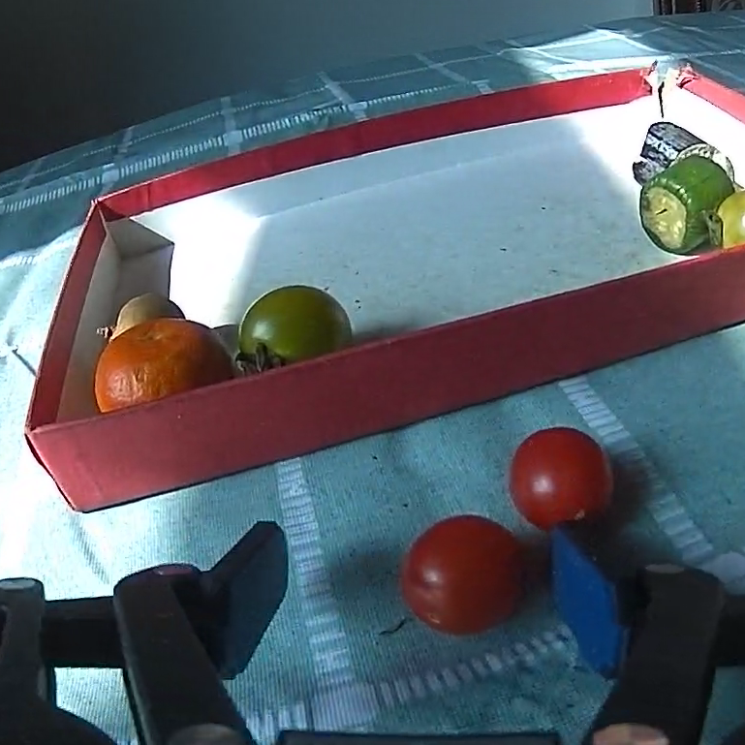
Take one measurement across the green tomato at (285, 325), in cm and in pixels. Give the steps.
Physical span ~ 3.4 cm
Edges: (237, 337), (343, 312)
Span in the image = sqrt((343 - 237)**2 + (337 - 312)**2) = 109 px
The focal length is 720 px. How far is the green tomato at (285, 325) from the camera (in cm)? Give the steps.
Distance = focal length * physical span / span in the image = 720 * 3.4 / 109 = 22.5 cm
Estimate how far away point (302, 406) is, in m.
0.20
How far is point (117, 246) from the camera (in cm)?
33.5
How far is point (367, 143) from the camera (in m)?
0.35
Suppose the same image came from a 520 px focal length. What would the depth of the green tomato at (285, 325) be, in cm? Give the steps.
Distance = focal length * physical span / span in the image = 520 * 3.4 / 109 = 16.2 cm
